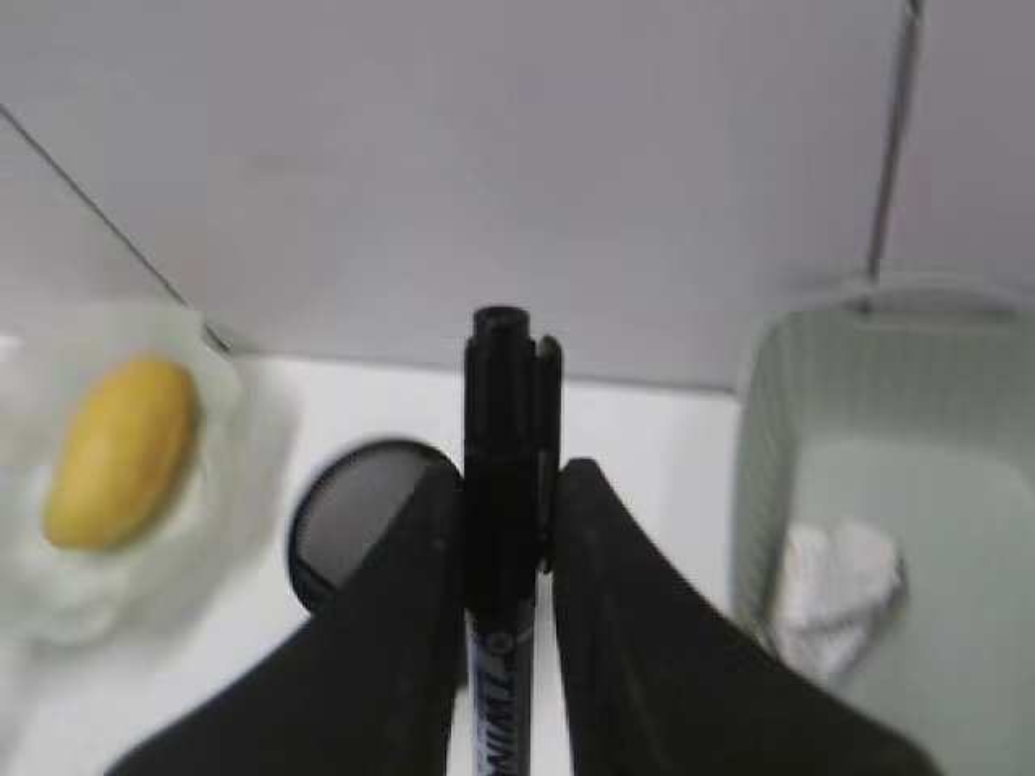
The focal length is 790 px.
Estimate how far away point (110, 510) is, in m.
0.46
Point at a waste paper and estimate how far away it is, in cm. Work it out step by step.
Location: (838, 592)
Endpoints: (779, 591), (895, 612)
Size in pixels = √((895 − 779)² + (612 − 591)²) = 118 px
Actual size ≈ 5.2 cm
Distance = focal length × actual size ÷ size in pixels = 790 × 5.2 ÷ 118 = 34.8 cm
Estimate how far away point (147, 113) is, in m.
0.37
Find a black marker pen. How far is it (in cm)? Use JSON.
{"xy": [502, 485], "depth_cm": 10.6}
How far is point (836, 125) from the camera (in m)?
0.28
